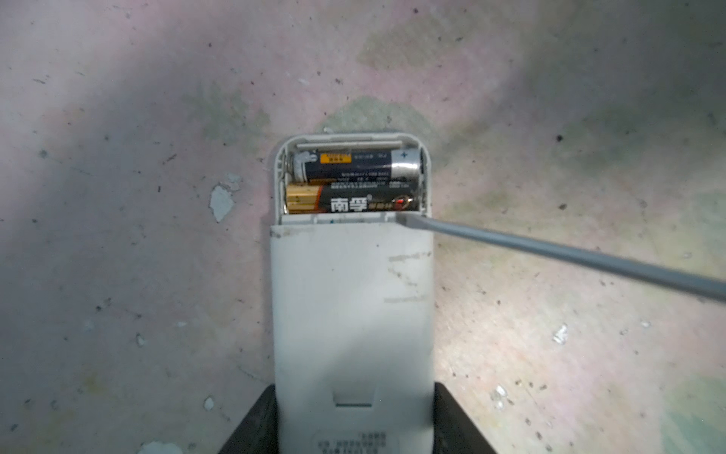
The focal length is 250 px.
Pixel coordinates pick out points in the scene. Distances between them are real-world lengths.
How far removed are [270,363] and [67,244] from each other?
0.093m

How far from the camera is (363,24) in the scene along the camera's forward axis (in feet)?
0.318

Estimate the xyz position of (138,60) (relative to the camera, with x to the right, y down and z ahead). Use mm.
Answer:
(-84, -69, 100)

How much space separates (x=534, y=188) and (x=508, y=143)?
18mm

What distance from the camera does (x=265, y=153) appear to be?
99 mm

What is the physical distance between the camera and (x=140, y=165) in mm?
100

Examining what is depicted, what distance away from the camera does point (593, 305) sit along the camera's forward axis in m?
0.095

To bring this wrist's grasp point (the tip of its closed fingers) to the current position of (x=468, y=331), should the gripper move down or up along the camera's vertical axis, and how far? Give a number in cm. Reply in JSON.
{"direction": "up", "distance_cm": 2.1}

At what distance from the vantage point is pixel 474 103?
3.78 inches

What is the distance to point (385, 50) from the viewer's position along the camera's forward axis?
9.7 centimetres

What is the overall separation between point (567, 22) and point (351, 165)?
0.310ft

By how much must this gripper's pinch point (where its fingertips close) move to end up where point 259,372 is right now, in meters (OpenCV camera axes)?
(-0.036, -0.006, 0.005)

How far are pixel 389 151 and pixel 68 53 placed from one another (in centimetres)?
13.2

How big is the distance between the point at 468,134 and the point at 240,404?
0.131 metres

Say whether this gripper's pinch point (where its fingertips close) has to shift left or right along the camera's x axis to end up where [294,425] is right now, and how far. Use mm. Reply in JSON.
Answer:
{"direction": "left", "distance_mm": 18}

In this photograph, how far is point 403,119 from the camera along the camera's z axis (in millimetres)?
97

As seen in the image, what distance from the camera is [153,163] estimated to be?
0.100 m

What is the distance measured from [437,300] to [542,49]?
0.096 metres

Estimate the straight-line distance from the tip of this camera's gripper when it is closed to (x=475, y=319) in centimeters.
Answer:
5.4

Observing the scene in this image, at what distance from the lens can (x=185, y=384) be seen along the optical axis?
100 mm

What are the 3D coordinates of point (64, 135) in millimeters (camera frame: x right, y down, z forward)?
(-115, -43, 101)

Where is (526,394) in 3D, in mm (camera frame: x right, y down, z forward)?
(66, 52, 96)
